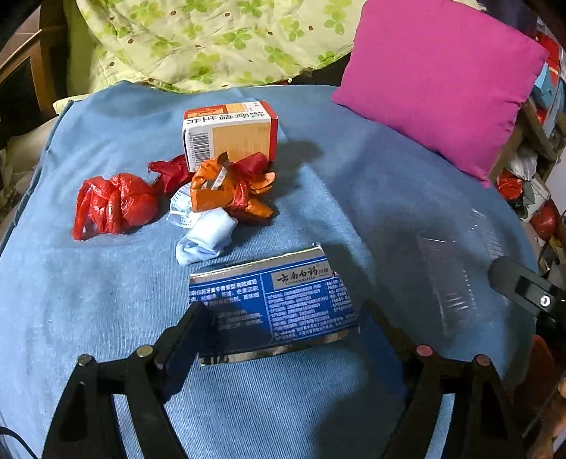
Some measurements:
How far is the magenta pillow near 436,78 from me, looking through this camera? No need to be exact. Answer: 26 centimeters
How far off is the blue blanket near 96,323 from the magenta pillow near 436,78? No need to be exact. Answer: 54 centimeters
what's the real distance the orange-white medicine box near 231,132 to the flat blue toothpaste box near 279,305
No need to be exact. Answer: 14 centimeters
Please report the distance between the lens and the flat blue toothpaste box near 279,305. No need to be exact. Answer: 12 centimeters
Estimate the camera's range to the light blue face mask near 205,238. No need to be exact. Answer: 15 centimeters
Compare the crumpled red bag near 111,206 with the blue blanket near 96,323: which one is closer to the camera? Answer: the blue blanket
How far away does the point at 376,310 sit from the point where this was shot? No need to be exact. Answer: 10 centimeters
Along the viewing direction, how far away is the orange wrapper near 227,189? No need to be exact. Answer: 17 centimeters
